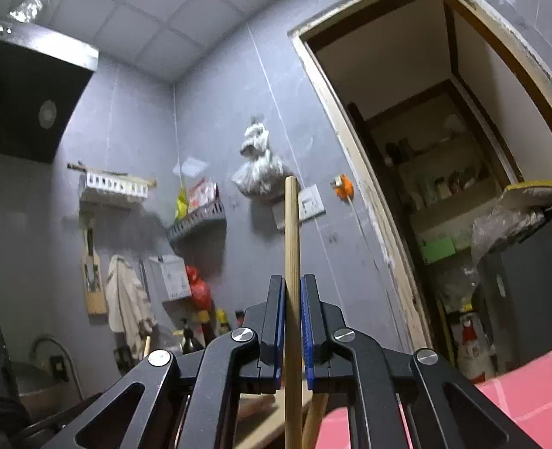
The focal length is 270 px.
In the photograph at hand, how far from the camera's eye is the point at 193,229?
0.986 meters

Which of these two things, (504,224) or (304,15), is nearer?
(504,224)

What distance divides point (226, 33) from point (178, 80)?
0.422 m

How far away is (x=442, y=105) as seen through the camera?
167.4 centimetres

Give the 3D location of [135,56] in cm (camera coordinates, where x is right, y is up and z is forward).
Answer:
(-79.2, 91.2, 111.2)

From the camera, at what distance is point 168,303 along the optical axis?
0.926 m

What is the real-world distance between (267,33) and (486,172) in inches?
67.91

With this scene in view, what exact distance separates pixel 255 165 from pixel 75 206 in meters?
0.656

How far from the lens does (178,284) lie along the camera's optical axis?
921mm

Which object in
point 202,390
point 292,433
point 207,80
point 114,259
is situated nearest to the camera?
point 202,390

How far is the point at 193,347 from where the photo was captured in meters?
0.795

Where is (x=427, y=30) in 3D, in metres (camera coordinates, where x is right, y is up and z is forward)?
(0.984, 1.270, 1.207)

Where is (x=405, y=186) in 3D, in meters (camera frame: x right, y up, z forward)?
(0.982, 0.282, 1.853)

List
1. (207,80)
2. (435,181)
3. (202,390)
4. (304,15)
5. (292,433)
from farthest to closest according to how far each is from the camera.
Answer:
(435,181) → (207,80) → (304,15) → (292,433) → (202,390)

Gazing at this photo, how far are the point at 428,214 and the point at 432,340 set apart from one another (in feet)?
4.442

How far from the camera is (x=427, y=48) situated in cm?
138.1

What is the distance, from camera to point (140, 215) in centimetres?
97.0

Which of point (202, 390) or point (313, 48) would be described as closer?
point (202, 390)

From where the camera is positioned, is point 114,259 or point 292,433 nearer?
point 292,433

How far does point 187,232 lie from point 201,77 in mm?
845

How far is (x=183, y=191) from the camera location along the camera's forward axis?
1.071 m

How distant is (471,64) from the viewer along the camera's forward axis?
109.4 centimetres

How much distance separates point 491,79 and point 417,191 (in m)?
1.014
